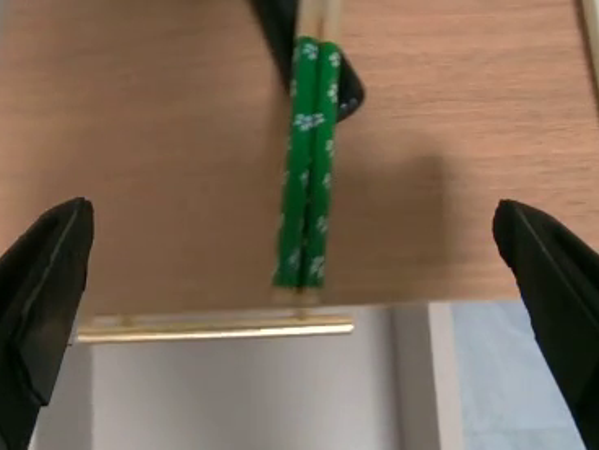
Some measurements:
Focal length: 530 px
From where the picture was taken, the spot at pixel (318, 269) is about 172 millimeters away.
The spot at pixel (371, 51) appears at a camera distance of 195 millimeters.
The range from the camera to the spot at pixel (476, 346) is 944 millimeters.
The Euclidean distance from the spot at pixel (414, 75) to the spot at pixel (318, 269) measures 79 millimeters.
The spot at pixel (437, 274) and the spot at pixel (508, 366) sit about 852 millimeters from each other.
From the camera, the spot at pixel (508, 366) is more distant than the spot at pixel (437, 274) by 761 millimeters.
